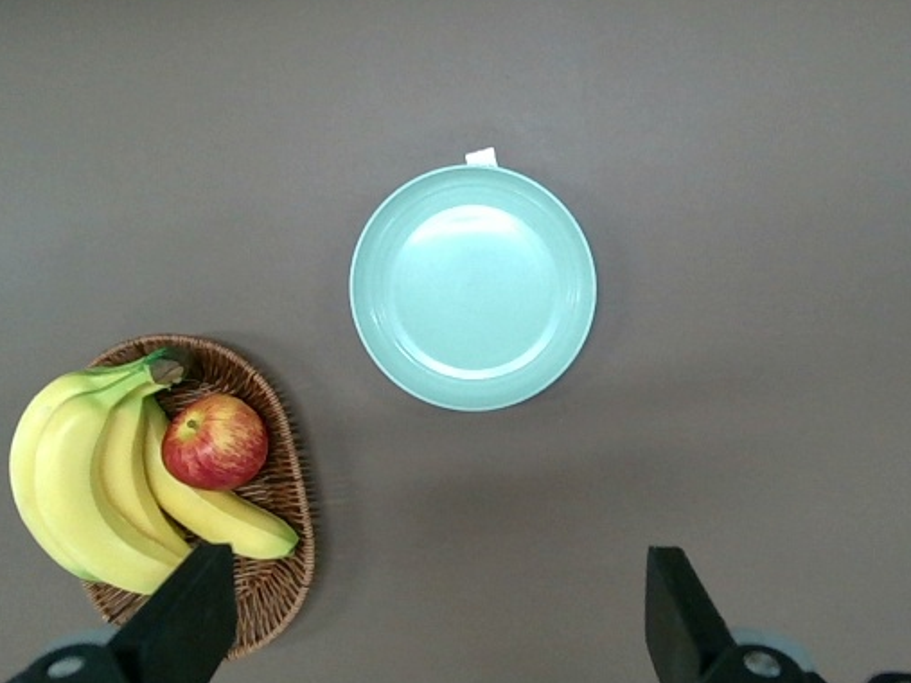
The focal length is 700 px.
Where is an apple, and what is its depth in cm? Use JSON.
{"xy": [216, 443], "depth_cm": 53.0}
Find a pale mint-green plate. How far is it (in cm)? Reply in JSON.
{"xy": [471, 272], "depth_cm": 57.6}
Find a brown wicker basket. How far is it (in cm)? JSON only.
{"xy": [268, 586], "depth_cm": 59.3}
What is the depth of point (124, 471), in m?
0.53
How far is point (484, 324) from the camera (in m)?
0.58
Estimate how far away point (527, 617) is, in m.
0.60
